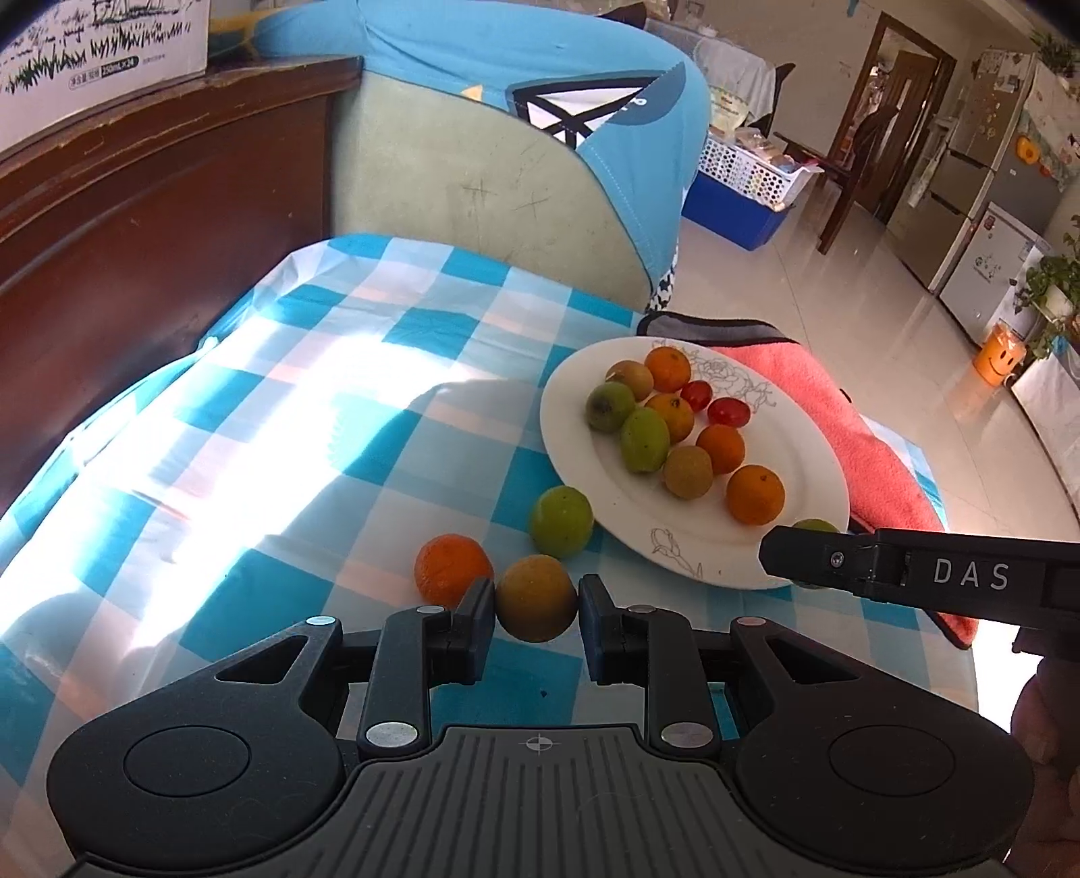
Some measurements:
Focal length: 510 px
[request] Depth to the green fruit at (560, 519), please. (Unit: m)
[reply] 0.219 metres.
[request] distance the brownish-yellow fruit at (688, 471) and the orange at (447, 565)
(Unit: m)
[reply] 0.134 metres.
[request] Does the brownish-yellow fruit at (688, 471) fit in 0.04 metres of space side to side? Yes or no?
[reply] Yes.
[request] Which sits further from the lens, the brownish-yellow fruit at (688, 471) or the orange at (447, 565)?
[reply] The brownish-yellow fruit.
